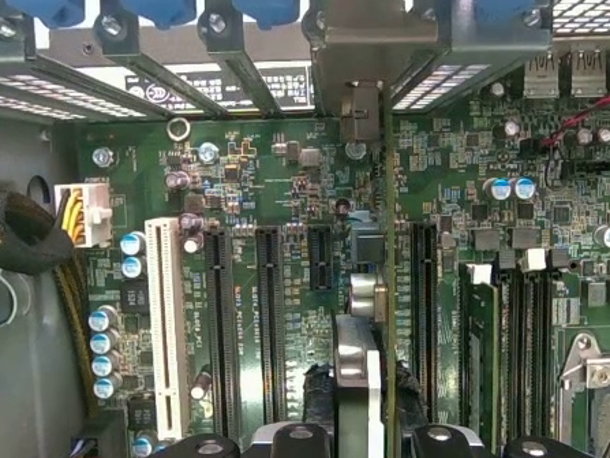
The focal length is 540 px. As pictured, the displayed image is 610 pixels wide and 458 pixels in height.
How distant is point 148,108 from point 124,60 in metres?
0.079

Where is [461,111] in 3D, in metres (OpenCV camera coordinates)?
(0.062, -0.047, 0.210)

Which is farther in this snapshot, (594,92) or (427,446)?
(594,92)

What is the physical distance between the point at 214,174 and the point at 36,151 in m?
0.064

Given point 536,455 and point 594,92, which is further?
point 594,92

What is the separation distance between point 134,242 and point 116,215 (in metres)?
0.015

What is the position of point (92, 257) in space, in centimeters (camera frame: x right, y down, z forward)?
(-8.5, 1.1, 21.9)

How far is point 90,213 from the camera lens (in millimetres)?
198

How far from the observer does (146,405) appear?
22.2cm

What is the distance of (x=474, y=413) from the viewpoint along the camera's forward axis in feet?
0.706

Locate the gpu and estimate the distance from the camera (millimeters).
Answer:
(358,383), 131 millimeters

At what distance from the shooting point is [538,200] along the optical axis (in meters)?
0.212

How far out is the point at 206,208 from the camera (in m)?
0.216

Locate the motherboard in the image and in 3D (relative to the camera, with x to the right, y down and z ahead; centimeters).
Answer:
(580, 164), at (10.8, -2.5, 20.5)

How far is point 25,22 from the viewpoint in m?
0.104

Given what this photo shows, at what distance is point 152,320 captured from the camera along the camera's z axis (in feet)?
0.689

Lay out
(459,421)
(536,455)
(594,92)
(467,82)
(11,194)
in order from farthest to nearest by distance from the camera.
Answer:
1. (459,421)
2. (594,92)
3. (11,194)
4. (467,82)
5. (536,455)

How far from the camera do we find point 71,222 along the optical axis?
190 mm

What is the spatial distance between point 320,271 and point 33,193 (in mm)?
110
